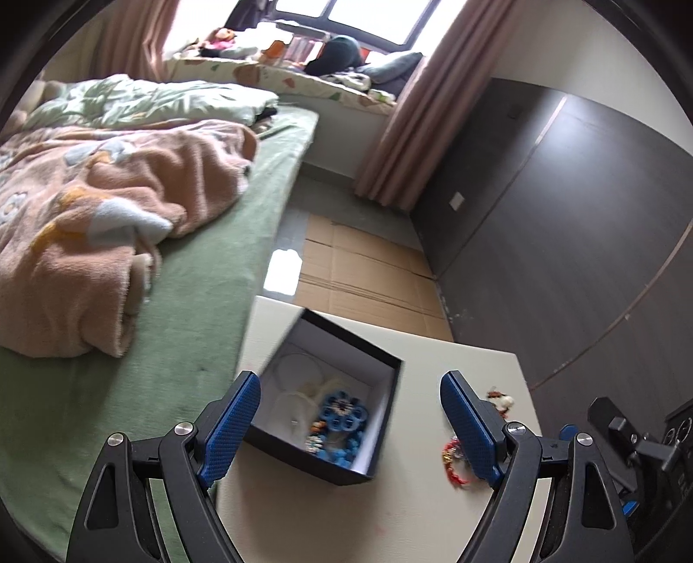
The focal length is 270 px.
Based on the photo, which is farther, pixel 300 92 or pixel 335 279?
pixel 300 92

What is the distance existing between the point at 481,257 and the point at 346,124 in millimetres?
1087

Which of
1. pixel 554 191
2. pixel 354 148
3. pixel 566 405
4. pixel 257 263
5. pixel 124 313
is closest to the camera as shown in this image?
pixel 124 313

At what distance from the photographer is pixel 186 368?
0.669 ft

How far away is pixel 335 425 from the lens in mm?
209

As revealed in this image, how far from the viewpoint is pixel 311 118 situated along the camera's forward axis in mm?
1062

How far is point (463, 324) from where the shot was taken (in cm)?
104.5

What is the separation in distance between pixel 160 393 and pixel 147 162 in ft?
0.98

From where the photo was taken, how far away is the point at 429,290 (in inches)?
49.41

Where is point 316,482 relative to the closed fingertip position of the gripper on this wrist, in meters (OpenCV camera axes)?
(-0.026, 0.117, 0.054)

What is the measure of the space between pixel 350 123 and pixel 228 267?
1460 mm

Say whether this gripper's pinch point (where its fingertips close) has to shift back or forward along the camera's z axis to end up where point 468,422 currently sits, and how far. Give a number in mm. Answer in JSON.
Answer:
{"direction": "back", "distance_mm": 48}

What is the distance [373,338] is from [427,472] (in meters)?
0.17

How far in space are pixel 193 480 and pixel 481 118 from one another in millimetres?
1727

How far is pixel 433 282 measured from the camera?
1.32m

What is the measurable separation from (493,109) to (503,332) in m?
1.20

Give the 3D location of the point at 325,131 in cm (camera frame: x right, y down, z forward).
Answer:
(-13.6, -102.0, 136.7)

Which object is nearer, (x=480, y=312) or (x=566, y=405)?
(x=566, y=405)

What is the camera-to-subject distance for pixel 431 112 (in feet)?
3.76

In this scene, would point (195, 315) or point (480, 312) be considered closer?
point (195, 315)

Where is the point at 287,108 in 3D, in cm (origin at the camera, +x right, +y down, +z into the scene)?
(-30.3, -95.3, 104.6)

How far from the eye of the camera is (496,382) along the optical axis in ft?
1.15

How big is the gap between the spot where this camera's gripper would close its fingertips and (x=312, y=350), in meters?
0.14

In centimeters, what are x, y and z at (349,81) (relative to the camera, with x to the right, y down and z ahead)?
(0.4, -135.8, 123.7)

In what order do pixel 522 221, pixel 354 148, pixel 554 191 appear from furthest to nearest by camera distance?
pixel 354 148 → pixel 522 221 → pixel 554 191

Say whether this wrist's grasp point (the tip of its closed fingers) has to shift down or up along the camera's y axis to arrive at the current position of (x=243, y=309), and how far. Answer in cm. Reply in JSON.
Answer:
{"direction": "up", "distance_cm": 2.6}

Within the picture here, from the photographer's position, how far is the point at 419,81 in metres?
1.01
